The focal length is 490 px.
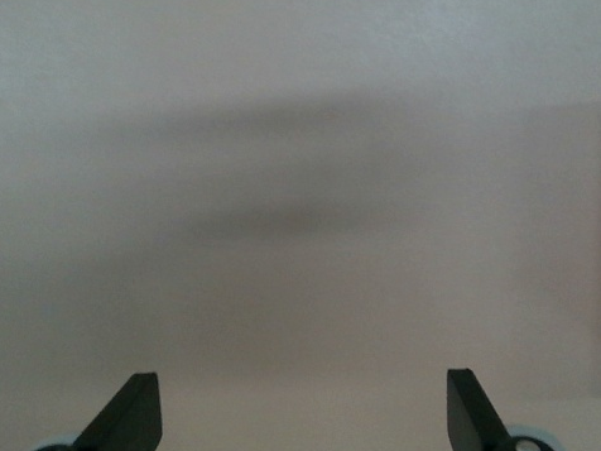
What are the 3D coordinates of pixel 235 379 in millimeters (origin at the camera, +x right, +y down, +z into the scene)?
(-75, 179, 587)

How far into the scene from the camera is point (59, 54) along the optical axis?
1.616 feet

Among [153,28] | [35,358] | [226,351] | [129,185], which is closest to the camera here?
[153,28]

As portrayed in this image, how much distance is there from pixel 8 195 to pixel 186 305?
0.740ft

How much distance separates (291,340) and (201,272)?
0.413ft

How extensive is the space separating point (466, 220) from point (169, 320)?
13.67 inches

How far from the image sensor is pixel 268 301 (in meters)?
0.549

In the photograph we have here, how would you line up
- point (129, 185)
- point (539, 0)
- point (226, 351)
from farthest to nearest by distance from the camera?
point (226, 351) > point (129, 185) > point (539, 0)

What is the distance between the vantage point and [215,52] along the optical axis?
470 mm

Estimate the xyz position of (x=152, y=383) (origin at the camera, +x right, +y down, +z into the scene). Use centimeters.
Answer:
(-4.5, 4.8, 15.4)

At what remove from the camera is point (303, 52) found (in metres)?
0.459

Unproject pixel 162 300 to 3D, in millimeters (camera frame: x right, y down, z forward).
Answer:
(-154, 83, 567)

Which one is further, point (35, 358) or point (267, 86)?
point (35, 358)

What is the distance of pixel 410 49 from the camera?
444mm

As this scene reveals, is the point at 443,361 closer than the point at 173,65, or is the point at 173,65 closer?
the point at 173,65

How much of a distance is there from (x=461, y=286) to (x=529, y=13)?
27.7 cm

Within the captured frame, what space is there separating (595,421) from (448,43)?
45.5 cm

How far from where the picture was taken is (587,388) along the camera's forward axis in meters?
0.532

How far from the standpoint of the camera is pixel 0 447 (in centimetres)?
66.6

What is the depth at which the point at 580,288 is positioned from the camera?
0.496 m

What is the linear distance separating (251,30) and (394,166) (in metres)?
0.190

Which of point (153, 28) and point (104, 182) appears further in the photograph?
point (104, 182)

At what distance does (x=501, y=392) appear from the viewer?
21.55 inches
